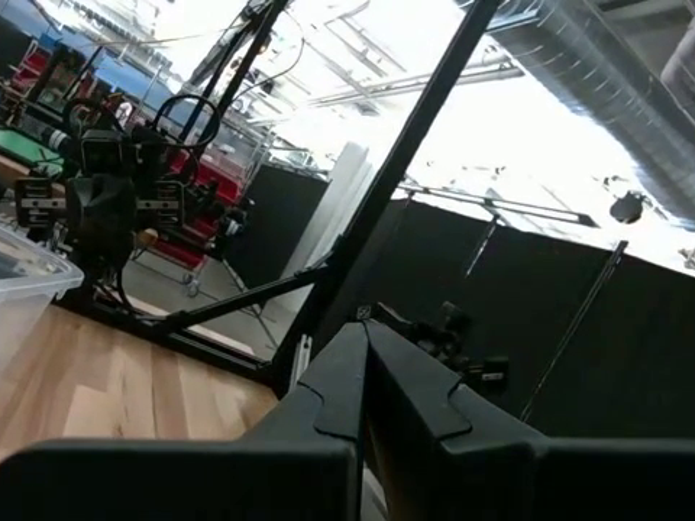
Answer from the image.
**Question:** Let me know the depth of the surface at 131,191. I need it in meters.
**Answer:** It's roughly 0.533 m from the lens.

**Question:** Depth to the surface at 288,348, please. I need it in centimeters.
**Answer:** Approximately 85.1 cm.

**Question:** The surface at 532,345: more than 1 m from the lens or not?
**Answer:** yep

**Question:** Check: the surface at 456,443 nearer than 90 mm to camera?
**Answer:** yep

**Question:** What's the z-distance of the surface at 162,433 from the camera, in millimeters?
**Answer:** Looks like 507 mm.

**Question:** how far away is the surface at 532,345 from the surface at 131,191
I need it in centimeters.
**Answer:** Close to 222.7 cm.

